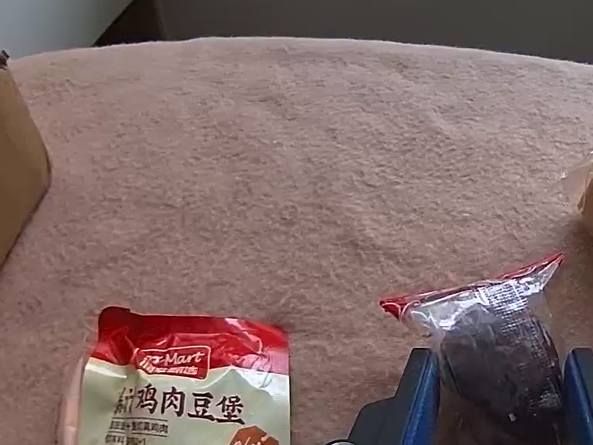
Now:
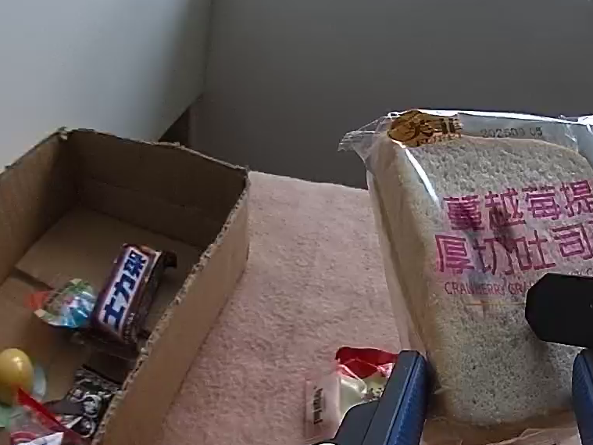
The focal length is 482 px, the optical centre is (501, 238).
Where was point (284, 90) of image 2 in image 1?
out of view
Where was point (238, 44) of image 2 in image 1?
out of view
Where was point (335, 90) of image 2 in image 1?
out of view
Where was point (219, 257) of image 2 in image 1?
out of view
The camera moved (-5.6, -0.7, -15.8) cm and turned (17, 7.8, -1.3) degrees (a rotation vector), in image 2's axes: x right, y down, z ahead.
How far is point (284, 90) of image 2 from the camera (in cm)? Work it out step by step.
In image 1: out of view, so can't triangulate
Estimated depth ≈ 72.4 cm
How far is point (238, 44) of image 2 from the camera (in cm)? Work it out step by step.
In image 1: out of view, so can't triangulate
Estimated depth ≈ 66.0 cm
